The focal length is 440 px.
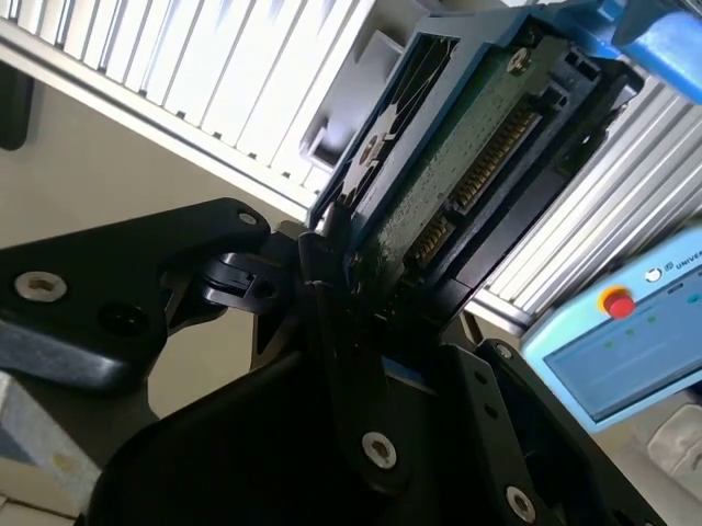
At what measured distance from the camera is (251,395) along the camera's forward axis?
0.244ft

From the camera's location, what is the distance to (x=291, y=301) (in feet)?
0.38

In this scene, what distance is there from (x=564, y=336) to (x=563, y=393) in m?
0.10

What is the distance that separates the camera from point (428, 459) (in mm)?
79

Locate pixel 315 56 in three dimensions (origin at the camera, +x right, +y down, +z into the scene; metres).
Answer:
(-0.032, -0.195, 0.413)

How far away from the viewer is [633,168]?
0.46m

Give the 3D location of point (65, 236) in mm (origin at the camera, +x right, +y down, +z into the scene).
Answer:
(-51, -4, 78)

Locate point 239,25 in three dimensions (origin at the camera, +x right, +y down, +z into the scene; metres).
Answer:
(-0.102, -0.219, 0.401)

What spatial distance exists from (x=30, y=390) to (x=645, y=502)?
113 mm

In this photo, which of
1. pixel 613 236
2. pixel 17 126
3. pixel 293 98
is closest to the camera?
pixel 293 98

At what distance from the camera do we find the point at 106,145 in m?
1.30

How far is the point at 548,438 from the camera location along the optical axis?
0.10 m

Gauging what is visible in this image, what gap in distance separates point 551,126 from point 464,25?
5.9 cm

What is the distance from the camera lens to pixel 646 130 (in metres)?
0.44

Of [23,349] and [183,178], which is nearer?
[23,349]

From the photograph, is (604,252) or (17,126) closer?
(604,252)

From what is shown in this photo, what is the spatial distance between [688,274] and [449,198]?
0.53m

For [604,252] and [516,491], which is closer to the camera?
[516,491]

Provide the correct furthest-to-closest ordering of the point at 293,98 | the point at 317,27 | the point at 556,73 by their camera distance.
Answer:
the point at 293,98 → the point at 317,27 → the point at 556,73

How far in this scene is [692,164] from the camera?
0.46 meters

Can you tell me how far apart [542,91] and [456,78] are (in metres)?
0.03

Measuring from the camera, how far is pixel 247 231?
0.11 m

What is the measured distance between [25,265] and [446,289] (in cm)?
8.4
